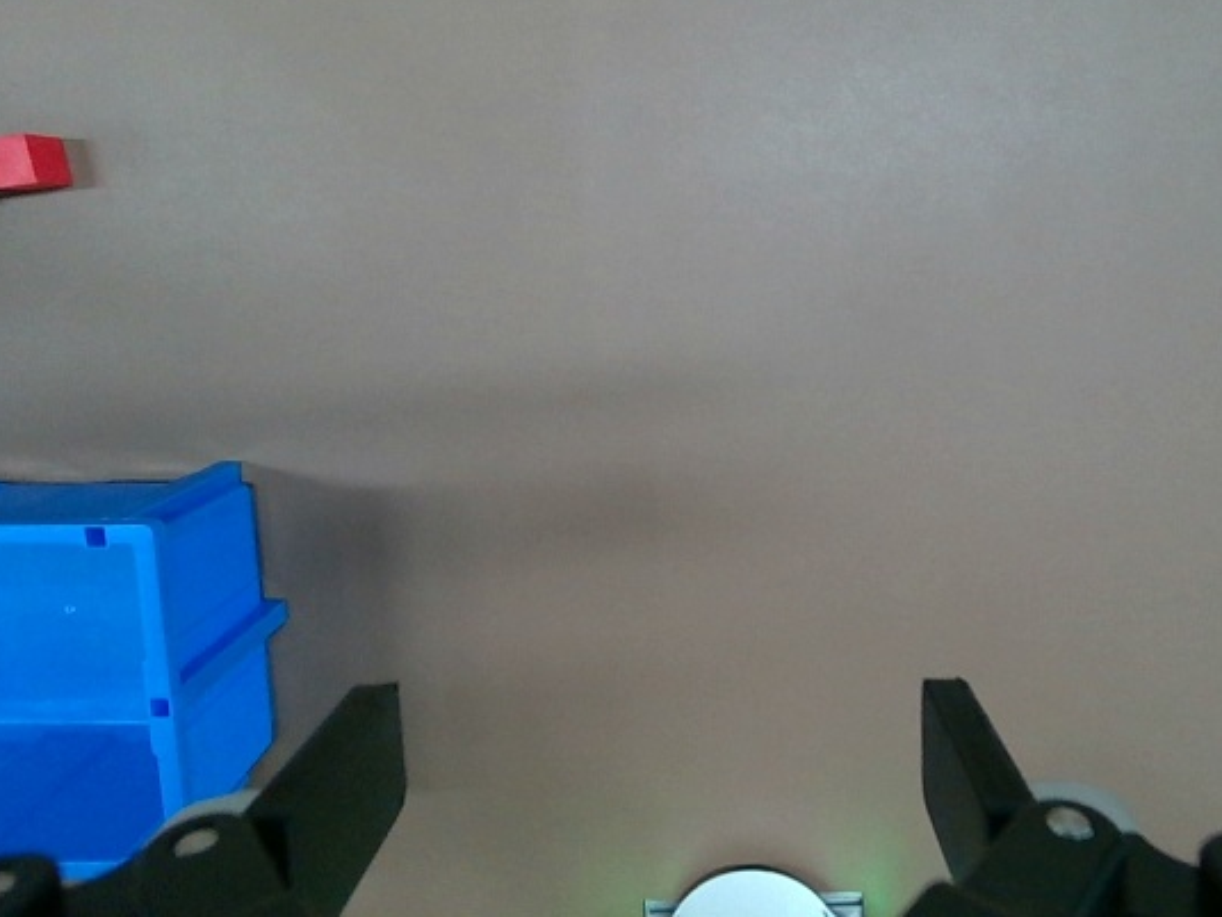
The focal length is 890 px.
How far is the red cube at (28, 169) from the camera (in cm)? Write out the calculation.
Real span ≈ 4.3 cm
Opposite edges: (24, 132), (31, 193)
Span in pixels = √((31 − 24)² + (193 − 132)²) = 61 px
Depth = focal length × real span ÷ span in pixels = 890 × 4.3 ÷ 61 = 62.7 cm
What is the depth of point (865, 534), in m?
0.691
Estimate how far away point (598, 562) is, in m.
0.703
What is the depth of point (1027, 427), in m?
0.673
